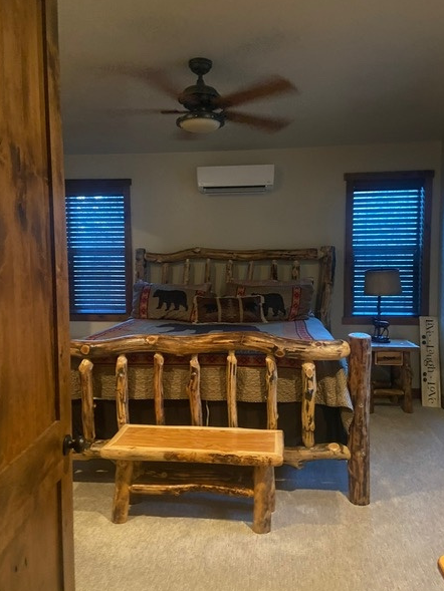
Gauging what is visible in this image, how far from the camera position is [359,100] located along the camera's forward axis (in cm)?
317

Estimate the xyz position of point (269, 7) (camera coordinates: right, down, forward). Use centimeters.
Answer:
(22, -130, 201)

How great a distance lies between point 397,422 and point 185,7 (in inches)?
133

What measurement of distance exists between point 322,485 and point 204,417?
33.9 inches

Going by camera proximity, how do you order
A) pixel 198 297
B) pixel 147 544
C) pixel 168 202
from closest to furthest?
pixel 147 544 → pixel 198 297 → pixel 168 202

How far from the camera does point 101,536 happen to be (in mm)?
2197

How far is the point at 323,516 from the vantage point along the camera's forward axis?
236 centimetres

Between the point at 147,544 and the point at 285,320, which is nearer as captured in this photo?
the point at 147,544

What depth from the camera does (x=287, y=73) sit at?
270cm

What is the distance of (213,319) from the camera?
385 cm

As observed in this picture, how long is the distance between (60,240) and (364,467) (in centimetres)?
207

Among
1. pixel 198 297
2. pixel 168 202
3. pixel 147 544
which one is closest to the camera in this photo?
pixel 147 544

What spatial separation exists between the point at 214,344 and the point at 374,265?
270 cm

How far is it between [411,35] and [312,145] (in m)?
2.13

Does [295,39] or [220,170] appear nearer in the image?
[295,39]

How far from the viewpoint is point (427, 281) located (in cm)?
438

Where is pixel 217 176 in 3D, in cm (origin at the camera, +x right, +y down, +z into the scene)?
(-4, -118, 436)

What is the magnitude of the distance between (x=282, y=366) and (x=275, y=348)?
0.62 ft

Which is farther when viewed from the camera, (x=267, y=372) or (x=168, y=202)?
(x=168, y=202)

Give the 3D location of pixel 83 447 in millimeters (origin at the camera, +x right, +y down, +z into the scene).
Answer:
(-383, 421, 1221)

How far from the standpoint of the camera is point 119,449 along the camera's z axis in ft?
6.93

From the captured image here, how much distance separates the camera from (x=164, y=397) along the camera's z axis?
8.32ft

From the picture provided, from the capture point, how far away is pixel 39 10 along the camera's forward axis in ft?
3.46
